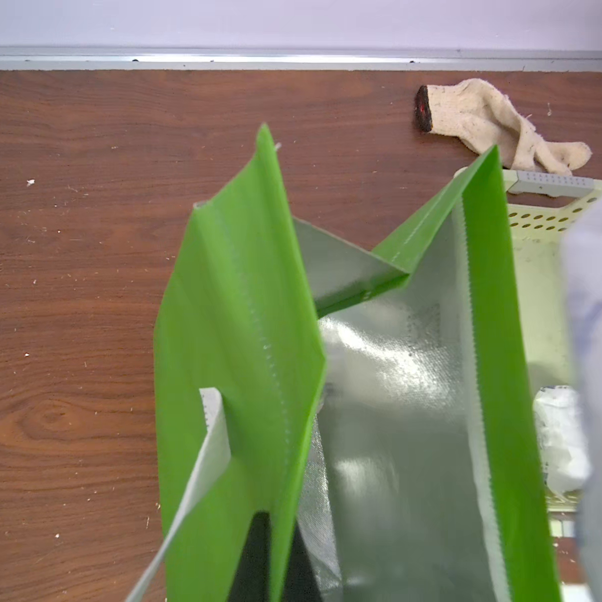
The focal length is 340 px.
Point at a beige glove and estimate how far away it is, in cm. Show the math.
Pixel: (469, 111)
Edges: (418, 90), (586, 162)
Size in pixels = √((586 - 418)² + (162 - 90)²) = 183 px
Physical size ≈ 22.1 cm
Distance = focal length × physical size / size in pixels = 340 × 22.1 / 183 = 41.1 cm
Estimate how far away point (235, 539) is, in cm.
11.4
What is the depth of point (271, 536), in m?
0.08
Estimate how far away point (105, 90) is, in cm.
40.3
